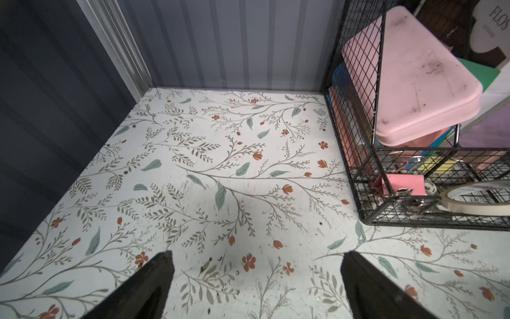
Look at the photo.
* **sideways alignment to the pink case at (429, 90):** Right: 18.0 cm.
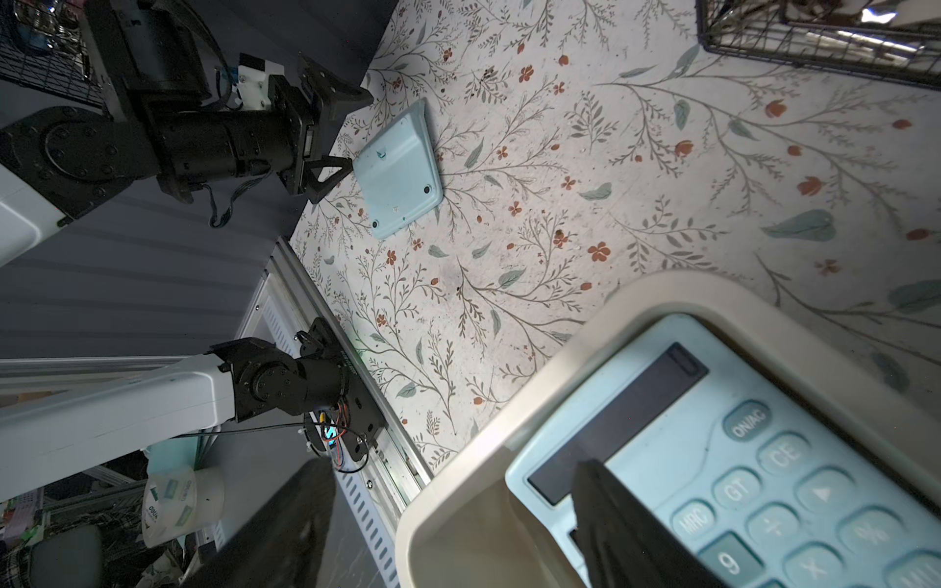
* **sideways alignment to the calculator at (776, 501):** Right: 12.0 cm.
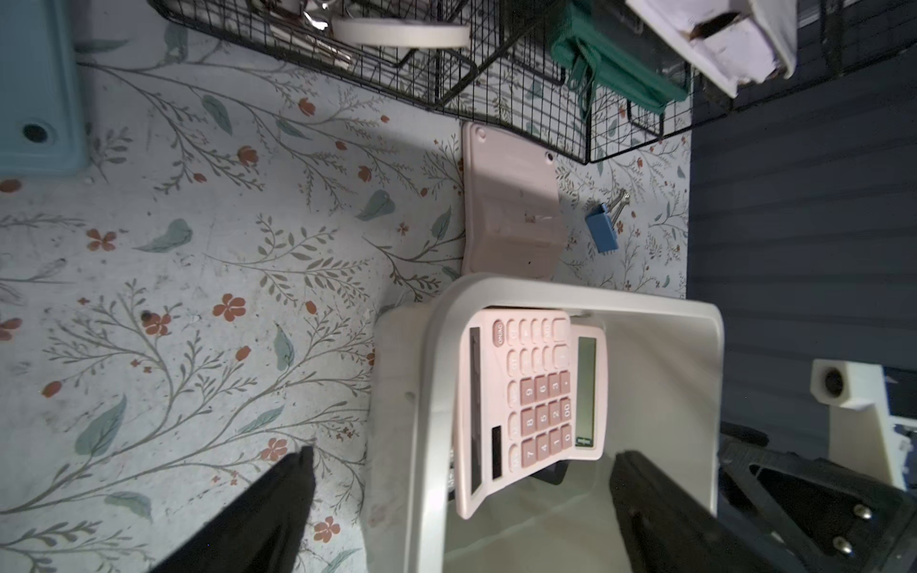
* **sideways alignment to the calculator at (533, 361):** Right: 5.0 cm.
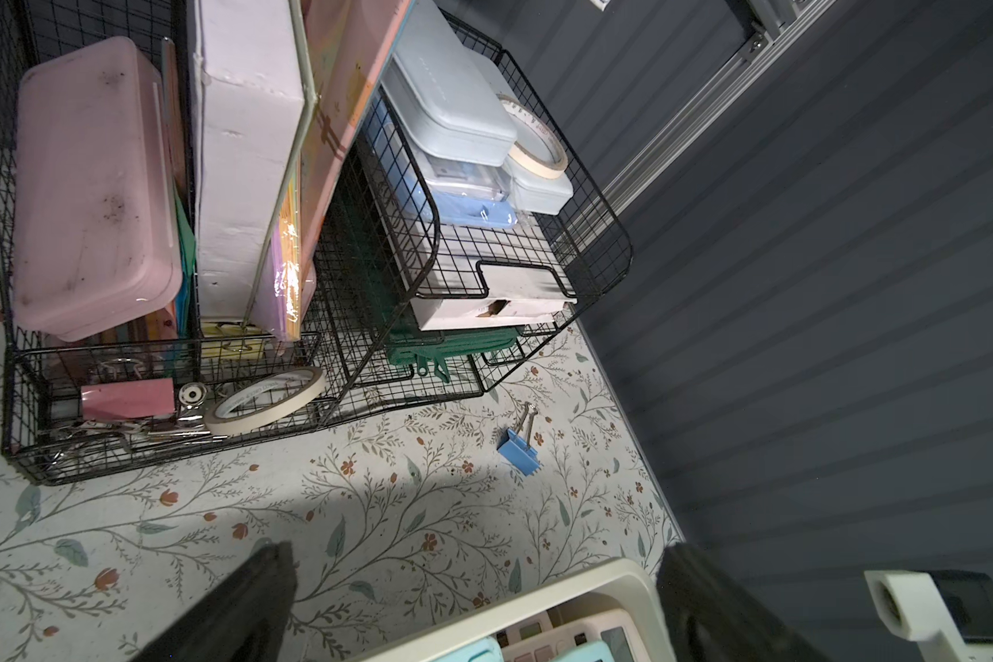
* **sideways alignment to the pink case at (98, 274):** Left: 21.4 cm.
